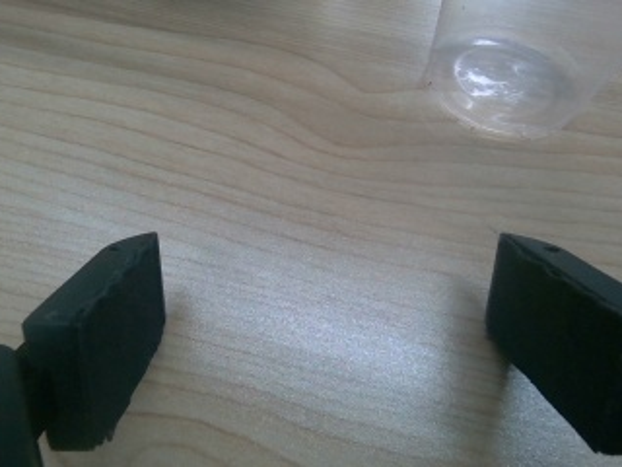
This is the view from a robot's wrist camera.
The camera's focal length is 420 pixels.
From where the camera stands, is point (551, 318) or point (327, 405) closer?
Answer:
Point (551, 318).
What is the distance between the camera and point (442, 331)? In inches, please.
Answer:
4.1 inches.
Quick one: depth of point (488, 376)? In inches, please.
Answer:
4.0 inches.
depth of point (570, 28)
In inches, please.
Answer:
4.3 inches.
